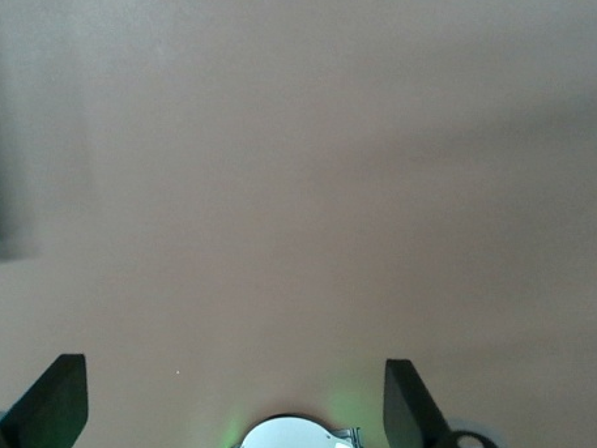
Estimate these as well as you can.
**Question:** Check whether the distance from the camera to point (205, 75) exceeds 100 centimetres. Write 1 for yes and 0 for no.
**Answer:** 0

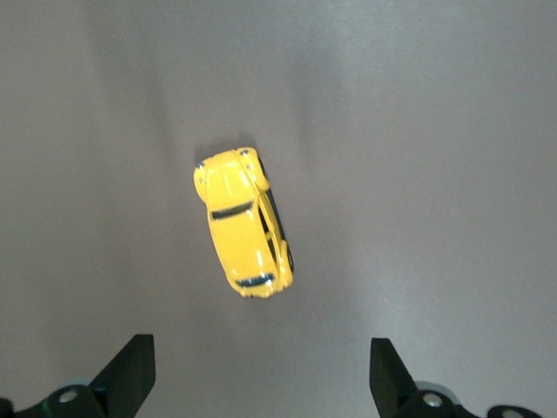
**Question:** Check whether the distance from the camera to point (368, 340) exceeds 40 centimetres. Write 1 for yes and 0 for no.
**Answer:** 0

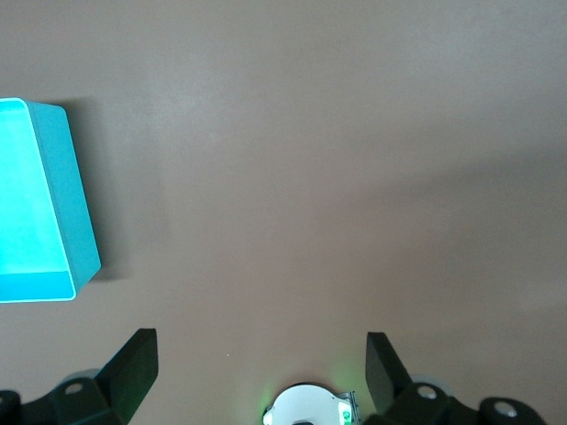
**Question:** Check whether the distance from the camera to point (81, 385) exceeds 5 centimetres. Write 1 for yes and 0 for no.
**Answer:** 1

